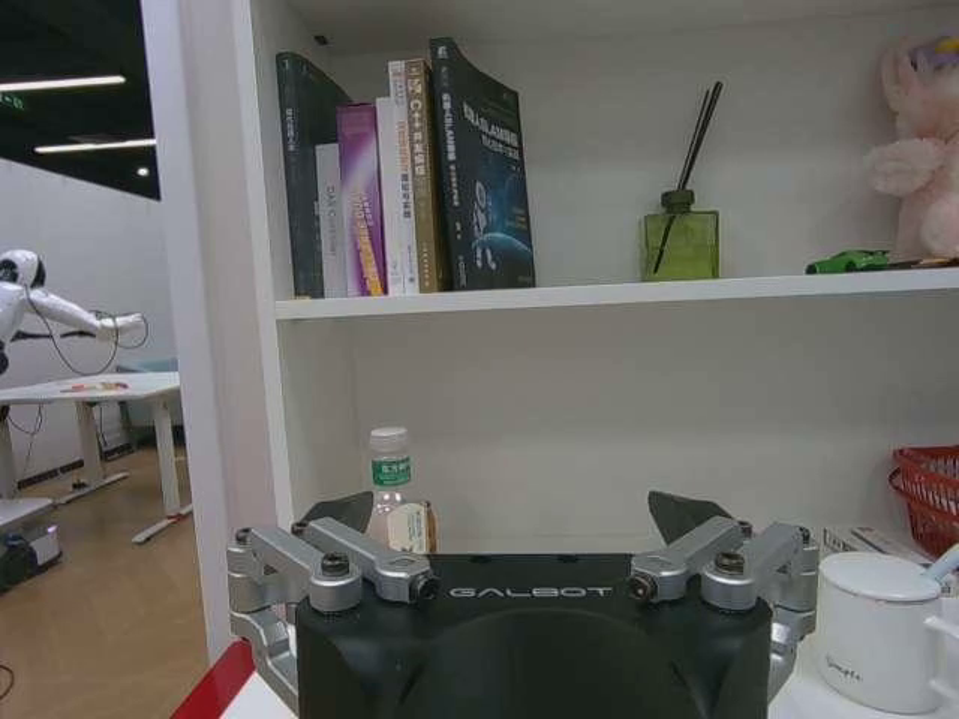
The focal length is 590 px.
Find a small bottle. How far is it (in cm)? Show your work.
Position in the image: (681, 235)
Opposite edges: (645, 235), (718, 235)
Size in pixels = 718 − 645 = 73 px
Physical size ≈ 9.1 cm
Distance from the camera = focal length × physical size / size in pixels = 590 × 9.1 / 73 = 73.5 cm
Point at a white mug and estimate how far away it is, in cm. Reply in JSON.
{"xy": [880, 625], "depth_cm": 45.6}
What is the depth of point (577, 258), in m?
0.79
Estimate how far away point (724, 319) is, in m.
0.79
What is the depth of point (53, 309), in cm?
242.5
